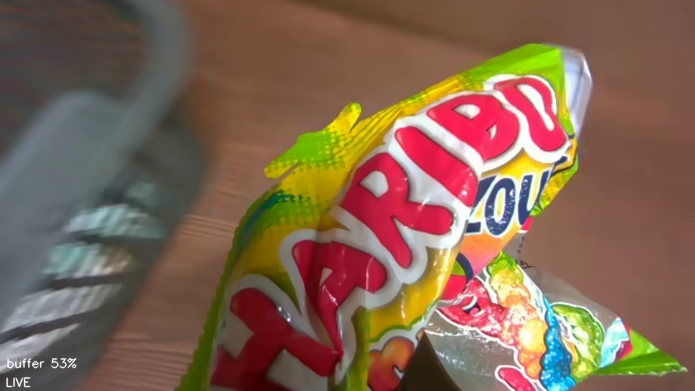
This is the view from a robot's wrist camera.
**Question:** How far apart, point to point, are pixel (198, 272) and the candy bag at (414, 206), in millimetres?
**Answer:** Roughly 450 mm.

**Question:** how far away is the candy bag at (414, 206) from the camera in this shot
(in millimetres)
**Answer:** Roughly 75 mm from the viewpoint.

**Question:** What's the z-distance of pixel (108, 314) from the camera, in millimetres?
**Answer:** Roughly 431 mm from the viewpoint.

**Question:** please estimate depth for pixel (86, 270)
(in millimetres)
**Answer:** About 429 mm from the camera.

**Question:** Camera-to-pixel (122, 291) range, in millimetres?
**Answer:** Estimated at 441 mm.

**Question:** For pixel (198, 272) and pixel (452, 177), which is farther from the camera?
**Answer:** The more distant is pixel (198, 272).

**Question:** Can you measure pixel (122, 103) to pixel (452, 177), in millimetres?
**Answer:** It's about 532 mm.

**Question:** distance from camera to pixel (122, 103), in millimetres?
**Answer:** 476 mm, roughly.

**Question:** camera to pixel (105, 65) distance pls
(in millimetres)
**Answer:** Its depth is about 491 mm.

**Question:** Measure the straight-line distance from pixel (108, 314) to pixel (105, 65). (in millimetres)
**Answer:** Straight line: 338 mm.

